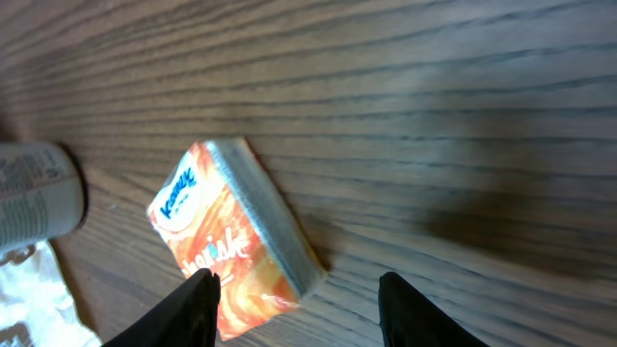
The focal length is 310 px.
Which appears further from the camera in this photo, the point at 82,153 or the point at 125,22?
the point at 82,153

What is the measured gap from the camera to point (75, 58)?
194mm

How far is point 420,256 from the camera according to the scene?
11.7cm

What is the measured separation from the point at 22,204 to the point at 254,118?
15.0 cm

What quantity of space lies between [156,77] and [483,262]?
17.2cm

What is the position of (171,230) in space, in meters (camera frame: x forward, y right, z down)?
(0.136, -0.059, 0.026)

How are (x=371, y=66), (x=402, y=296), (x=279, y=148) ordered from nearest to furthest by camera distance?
(x=402, y=296) < (x=371, y=66) < (x=279, y=148)

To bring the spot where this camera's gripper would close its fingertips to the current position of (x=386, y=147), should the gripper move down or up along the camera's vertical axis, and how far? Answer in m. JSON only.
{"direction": "up", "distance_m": 0.044}

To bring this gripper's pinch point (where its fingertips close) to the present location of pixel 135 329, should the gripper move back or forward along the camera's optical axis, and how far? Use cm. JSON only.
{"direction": "back", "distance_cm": 3.4}

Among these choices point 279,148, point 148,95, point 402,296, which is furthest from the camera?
point 148,95

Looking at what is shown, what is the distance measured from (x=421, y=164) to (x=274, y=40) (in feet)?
0.257

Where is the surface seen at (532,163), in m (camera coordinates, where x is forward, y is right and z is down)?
(0.097, 0.071, -0.003)

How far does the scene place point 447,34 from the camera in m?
0.102

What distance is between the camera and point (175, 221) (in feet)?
0.440

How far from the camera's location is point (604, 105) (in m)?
0.088

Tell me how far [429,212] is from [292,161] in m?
0.058

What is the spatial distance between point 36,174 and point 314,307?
0.181 meters

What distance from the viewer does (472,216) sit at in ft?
0.350

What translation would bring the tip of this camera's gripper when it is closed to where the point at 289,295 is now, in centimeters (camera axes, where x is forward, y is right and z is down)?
(2.0, -0.6, 1.1)

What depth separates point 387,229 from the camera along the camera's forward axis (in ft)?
0.397

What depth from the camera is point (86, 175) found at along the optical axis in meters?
0.208

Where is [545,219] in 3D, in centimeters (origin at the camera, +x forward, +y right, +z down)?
(9.8, 7.5, 1.5)

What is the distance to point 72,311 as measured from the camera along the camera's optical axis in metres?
0.227

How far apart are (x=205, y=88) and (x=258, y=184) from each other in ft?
0.186

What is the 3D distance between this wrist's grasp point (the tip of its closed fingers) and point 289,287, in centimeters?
2.3

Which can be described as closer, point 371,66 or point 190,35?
point 371,66

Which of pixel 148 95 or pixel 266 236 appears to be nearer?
pixel 266 236
